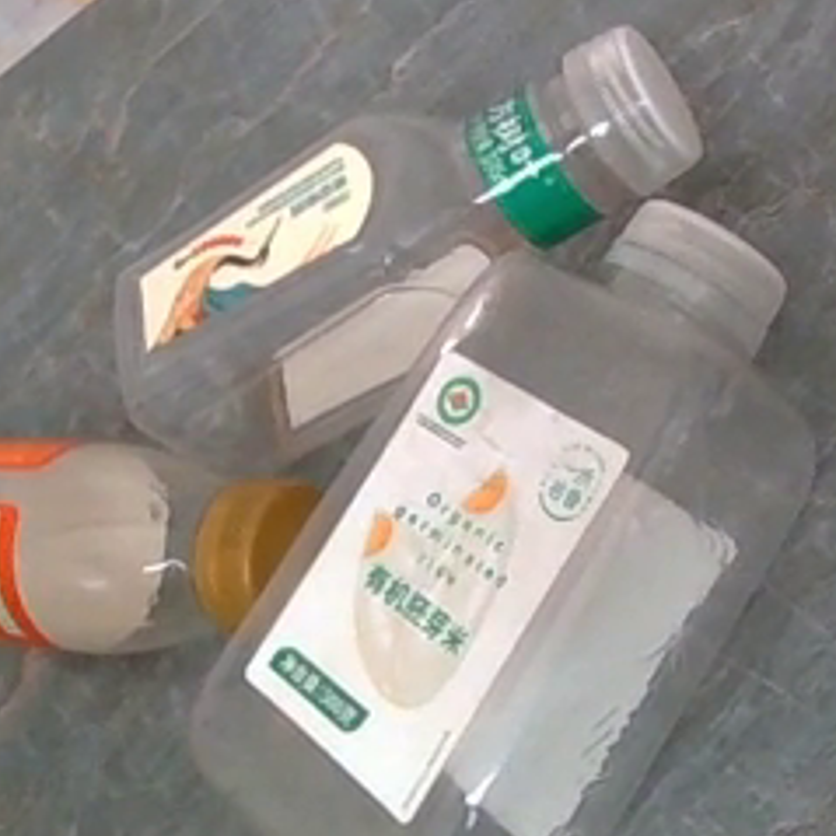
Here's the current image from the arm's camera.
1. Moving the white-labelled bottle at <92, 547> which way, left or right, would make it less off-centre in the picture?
right
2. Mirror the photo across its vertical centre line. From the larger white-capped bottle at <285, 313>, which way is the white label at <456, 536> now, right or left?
left
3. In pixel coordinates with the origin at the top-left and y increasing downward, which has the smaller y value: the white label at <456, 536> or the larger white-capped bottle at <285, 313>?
the larger white-capped bottle
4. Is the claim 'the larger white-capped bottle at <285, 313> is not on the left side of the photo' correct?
no
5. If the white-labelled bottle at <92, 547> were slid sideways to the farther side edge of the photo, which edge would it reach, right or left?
right
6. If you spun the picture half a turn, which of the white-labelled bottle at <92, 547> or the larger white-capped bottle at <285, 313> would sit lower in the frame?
the larger white-capped bottle
